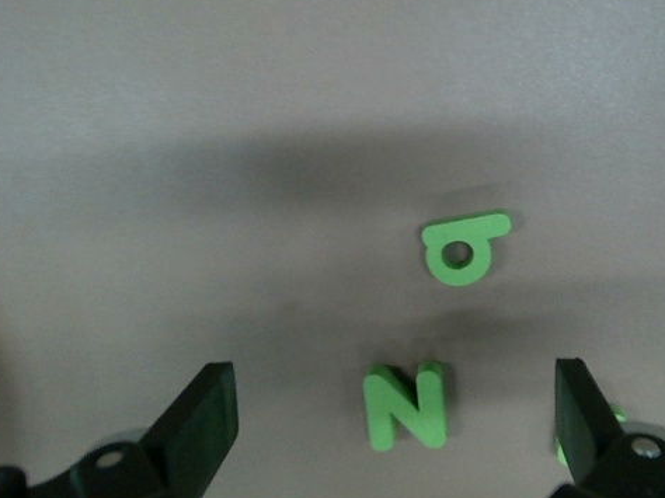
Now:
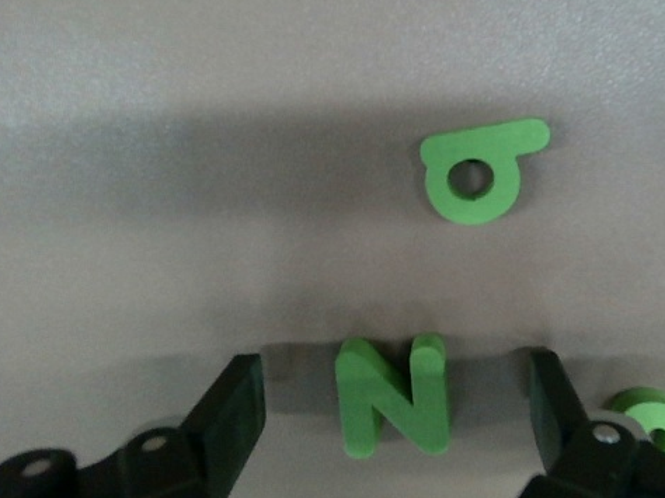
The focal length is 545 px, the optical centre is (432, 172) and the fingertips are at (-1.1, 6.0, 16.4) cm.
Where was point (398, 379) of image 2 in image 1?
[408, 393]
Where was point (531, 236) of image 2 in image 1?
[501, 292]
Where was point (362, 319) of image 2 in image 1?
[383, 351]
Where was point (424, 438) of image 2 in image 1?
[427, 436]
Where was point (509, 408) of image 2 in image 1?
[490, 415]
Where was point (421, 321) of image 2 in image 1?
[425, 352]
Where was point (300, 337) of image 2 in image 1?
[338, 364]
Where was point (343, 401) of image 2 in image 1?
[369, 410]
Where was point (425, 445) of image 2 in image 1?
[428, 441]
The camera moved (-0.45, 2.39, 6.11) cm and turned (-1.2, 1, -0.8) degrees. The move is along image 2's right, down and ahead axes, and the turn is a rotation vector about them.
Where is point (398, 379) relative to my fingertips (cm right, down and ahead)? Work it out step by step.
Match in image 1: (408, 393)
Lens distortion: small
Without the rotation = (408, 393) rotated by (1.2, -1, 0.8) degrees = (396, 380)
Shift in x = 396 − 398 = -2 px, too small to triangulate
Depth ≈ 14.8 cm
Right of the camera = (x − centre x) × depth ÷ focal length = (398 − 432) × 14.8 ÷ 545 = -0.9 cm
Down from the camera = (y − centre y) × depth ÷ focal length = (379 − 172) × 14.8 ÷ 545 = 5.6 cm
From the fingertips = (right, down, depth) − fingertips = (-0.9, 5.6, 14.8) − (-1.1, 6.0, 16.4) = (0.2, -0.4, -1.6) cm
If I closed now, would that point be between the fingertips? yes
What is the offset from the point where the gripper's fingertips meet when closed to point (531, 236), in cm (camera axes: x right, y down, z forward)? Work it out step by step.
Match in image 1: (501, 292)
Lens distortion: small
Without the rotation = (501, 292) rotated by (1.2, -1, 0.8) degrees = (489, 281)
Shift in y = 281 − 236 = 45 px
Pixels from centre = 281 − 172 = 109 px
Depth = (focal length × move down − pixels from centre × move ahead) ÷ shift = (545 × 2.39 − 109 × 6.11) ÷ 45 = (1302.55 − 665.99) ÷ 45 = 636.56 ÷ 45 = 14.1 cm
Right of the camera = (x − centre x) × depth ÷ focal length = (531 − 432) × 14.1 ÷ 545 = 2.6 cm
Down from the camera = (y − centre y) × depth ÷ focal length = (236 − 172) × 14.1 ÷ 545 = 1.7 cm
From the fingertips = (right, down, depth) − fingertips = (2.6, 1.7, 14.1) − (-1.1, 6.0, 16.4) = (3.7, -4.3, -2.3) cm
If I closed now, would that point be between the fingertips? no
